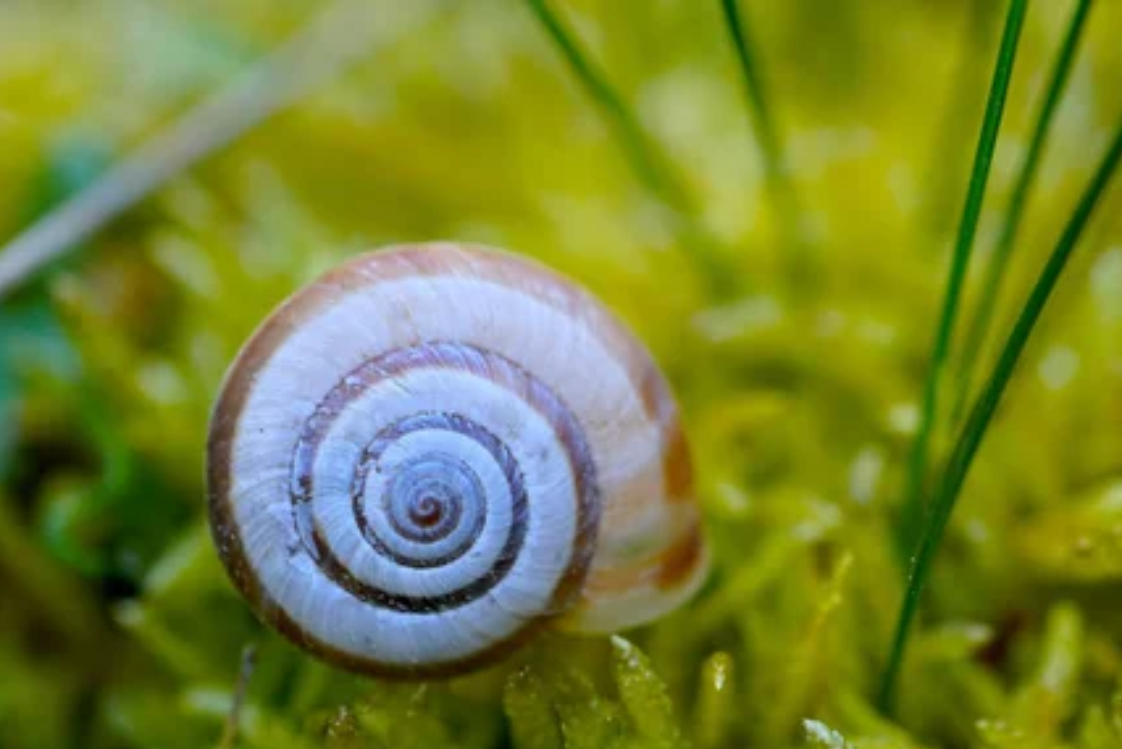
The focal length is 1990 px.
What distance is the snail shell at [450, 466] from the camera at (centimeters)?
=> Maybe 5.7 cm.
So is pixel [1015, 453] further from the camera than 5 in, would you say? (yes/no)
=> no
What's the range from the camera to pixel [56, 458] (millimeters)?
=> About 76 mm.
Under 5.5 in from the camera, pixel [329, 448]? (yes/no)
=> yes
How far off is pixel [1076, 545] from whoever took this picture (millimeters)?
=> Around 64 mm.
